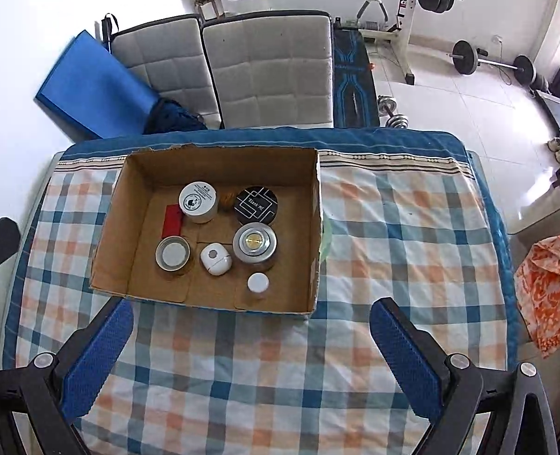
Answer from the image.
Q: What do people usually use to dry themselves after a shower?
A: A towel
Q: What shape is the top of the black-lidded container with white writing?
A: Round
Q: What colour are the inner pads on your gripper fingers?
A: Blue
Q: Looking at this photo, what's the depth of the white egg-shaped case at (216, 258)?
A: 45.5 cm
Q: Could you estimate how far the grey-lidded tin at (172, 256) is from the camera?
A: 45.1 cm
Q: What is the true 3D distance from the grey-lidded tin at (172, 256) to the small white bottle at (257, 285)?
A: 15.5 cm
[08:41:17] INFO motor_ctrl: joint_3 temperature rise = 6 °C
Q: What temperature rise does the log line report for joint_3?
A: 6 °C
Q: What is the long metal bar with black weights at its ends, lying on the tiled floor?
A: A barbell
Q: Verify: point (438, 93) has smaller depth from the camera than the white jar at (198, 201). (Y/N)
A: N
